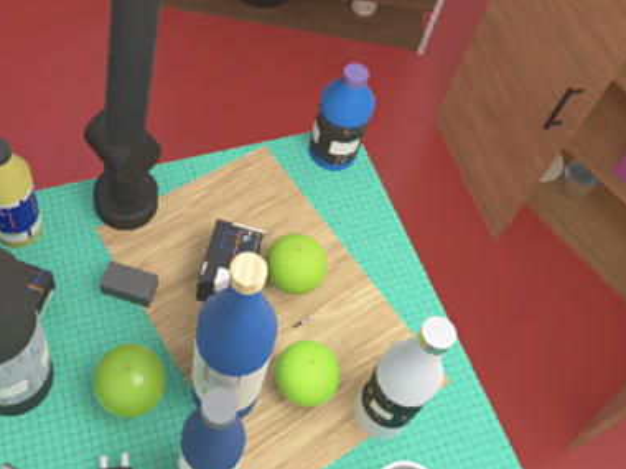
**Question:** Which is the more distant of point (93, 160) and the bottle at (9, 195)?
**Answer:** point (93, 160)

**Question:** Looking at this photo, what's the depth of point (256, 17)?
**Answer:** 87.8in

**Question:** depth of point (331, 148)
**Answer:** 41.4in

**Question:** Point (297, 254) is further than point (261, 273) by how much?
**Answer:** 11.1in

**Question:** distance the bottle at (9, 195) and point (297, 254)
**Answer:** 13.3in

